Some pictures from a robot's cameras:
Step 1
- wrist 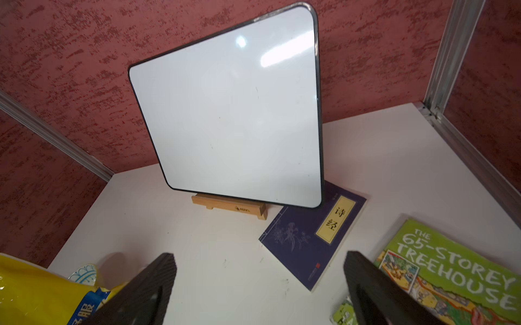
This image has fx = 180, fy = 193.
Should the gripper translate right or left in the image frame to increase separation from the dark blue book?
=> left
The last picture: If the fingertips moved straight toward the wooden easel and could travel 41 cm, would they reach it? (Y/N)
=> Y
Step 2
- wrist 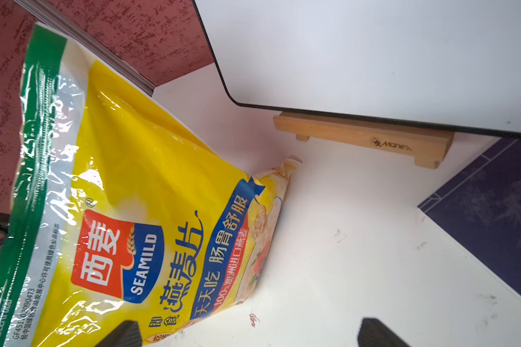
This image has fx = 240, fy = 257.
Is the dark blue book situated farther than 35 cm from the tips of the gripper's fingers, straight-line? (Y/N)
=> N
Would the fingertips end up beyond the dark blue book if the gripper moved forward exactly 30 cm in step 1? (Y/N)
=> Y
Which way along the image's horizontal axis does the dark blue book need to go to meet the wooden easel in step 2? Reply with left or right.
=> left
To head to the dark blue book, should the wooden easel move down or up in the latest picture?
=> down
